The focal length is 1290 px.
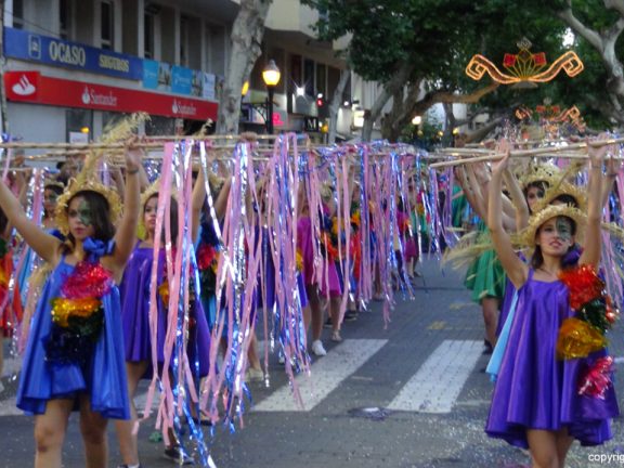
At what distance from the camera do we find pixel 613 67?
25890 mm

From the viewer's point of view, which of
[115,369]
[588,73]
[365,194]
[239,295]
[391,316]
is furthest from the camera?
[588,73]

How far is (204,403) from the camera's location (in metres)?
6.44

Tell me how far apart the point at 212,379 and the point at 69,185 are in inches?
52.8

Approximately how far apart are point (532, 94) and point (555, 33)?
9944 millimetres

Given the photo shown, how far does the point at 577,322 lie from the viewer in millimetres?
6007

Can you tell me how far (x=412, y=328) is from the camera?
14933mm

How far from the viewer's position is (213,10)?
31.7m

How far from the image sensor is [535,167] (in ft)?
31.7

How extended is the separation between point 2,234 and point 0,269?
0.89 feet

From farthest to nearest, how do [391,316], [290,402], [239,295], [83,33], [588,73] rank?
[588,73]
[83,33]
[391,316]
[290,402]
[239,295]

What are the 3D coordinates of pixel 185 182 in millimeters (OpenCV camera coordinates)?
(-641, -261, 6569)

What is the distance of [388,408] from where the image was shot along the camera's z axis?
31.5ft

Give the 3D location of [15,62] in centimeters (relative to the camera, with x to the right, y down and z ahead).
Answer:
(-510, -296, 2221)

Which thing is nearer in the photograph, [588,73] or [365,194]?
[365,194]

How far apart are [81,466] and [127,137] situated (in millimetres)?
2172

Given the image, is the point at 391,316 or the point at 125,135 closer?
the point at 125,135

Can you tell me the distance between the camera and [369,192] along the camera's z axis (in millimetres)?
12744

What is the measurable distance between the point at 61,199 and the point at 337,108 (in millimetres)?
27997

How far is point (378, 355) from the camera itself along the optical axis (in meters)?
12.6

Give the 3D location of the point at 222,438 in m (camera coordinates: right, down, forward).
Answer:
(-0.59, 1.34, 8.50)

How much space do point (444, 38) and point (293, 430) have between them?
23.5 metres
